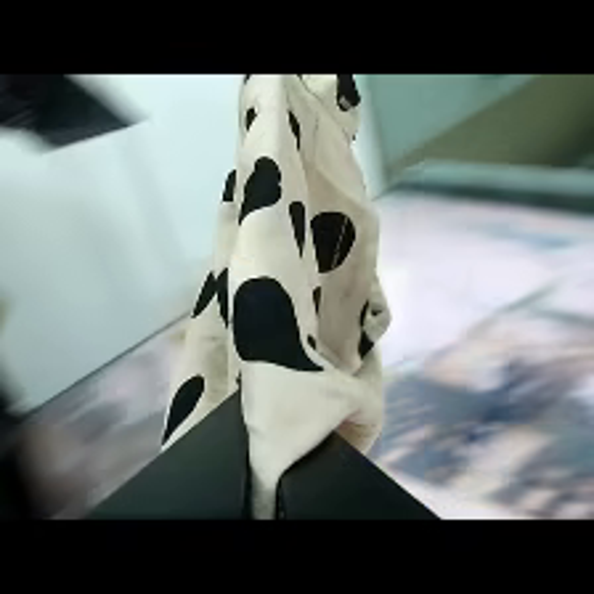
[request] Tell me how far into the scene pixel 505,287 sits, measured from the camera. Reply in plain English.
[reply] From the viewpoint of this photo, pixel 505,287 is 832 mm away.
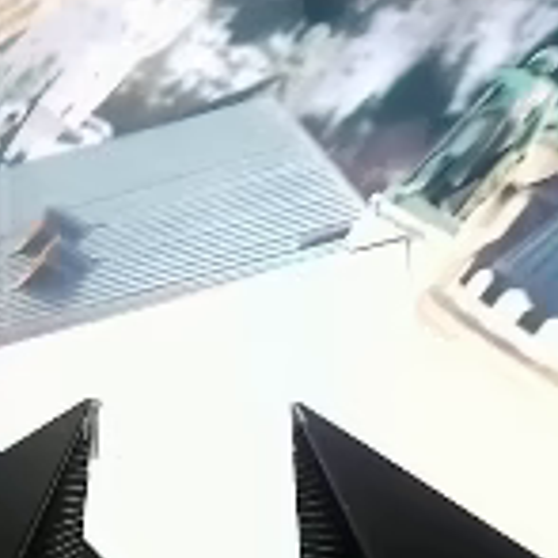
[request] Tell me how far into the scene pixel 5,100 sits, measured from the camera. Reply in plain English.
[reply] From the viewpoint of this photo, pixel 5,100 is 640 mm away.
